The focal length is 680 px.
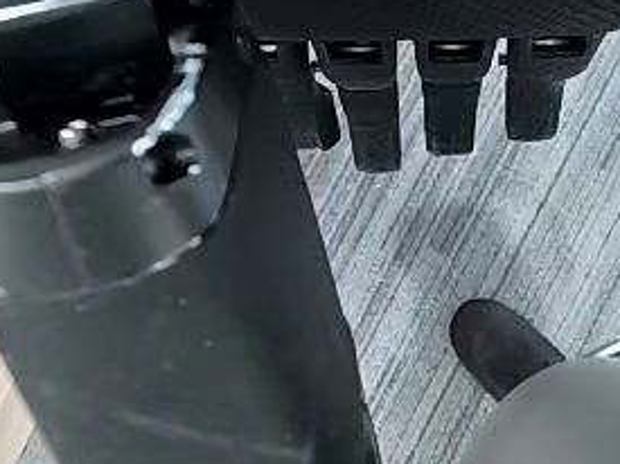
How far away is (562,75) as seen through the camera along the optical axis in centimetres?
11.6

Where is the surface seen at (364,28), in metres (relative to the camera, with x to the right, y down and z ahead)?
(0.006, -0.023, 0.076)

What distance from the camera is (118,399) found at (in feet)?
0.235

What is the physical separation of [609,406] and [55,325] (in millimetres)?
89

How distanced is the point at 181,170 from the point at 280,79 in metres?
0.070

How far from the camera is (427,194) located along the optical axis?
0.577 m

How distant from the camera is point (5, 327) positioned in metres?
0.068

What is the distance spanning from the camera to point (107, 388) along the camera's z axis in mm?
71

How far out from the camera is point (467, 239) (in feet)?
1.840

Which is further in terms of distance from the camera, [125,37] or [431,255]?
[431,255]

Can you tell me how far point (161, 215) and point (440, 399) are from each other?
52.7 centimetres

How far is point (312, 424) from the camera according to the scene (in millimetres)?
78

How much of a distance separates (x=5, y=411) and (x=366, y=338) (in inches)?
12.16

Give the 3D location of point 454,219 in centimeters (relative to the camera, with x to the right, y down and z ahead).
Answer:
(12.3, -1.1, 56.6)

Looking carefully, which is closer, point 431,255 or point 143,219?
point 143,219

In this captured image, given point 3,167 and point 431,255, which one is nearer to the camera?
point 3,167

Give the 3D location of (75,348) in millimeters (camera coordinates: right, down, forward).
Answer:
(-22, 11, 68)

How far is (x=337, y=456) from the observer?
0.275 feet

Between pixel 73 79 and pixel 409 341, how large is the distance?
52.6 centimetres

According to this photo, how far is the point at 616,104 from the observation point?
1.749ft

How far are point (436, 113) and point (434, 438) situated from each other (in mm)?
457
